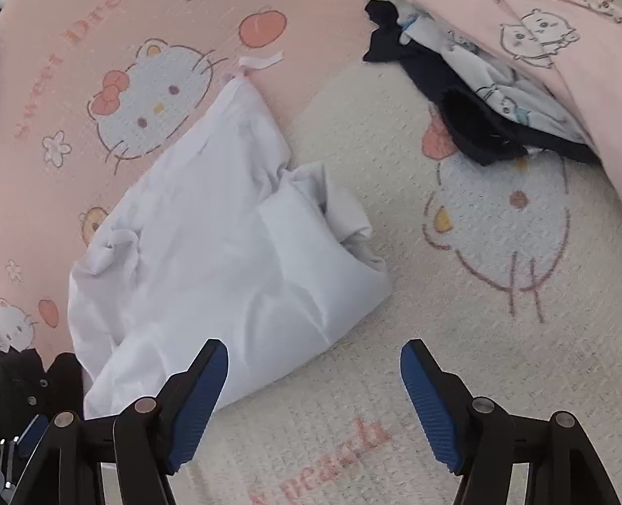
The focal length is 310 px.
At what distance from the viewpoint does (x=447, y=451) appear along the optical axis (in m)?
0.062

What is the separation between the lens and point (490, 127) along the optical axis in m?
0.136

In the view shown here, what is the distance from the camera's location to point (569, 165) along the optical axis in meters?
0.111

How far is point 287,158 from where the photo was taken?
0.212 m

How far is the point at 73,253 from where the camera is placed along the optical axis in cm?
36.1

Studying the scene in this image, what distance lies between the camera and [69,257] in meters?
0.362

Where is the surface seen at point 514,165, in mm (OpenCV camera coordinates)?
(106, -46, 129)

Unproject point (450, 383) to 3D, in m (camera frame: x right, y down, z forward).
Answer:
(0.041, 0.039, 0.077)

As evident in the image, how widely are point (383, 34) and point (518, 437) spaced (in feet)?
0.887

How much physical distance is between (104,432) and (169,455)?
22 millimetres

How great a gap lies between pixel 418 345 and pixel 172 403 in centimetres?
8.0

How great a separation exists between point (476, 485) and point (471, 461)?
0.011m

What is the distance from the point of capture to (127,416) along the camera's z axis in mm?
61

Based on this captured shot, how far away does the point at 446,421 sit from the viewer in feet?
0.216

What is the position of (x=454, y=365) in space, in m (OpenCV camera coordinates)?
(0.065, 0.051, 0.121)

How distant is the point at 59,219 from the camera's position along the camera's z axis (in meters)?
0.337

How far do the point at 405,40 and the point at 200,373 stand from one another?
0.791 ft
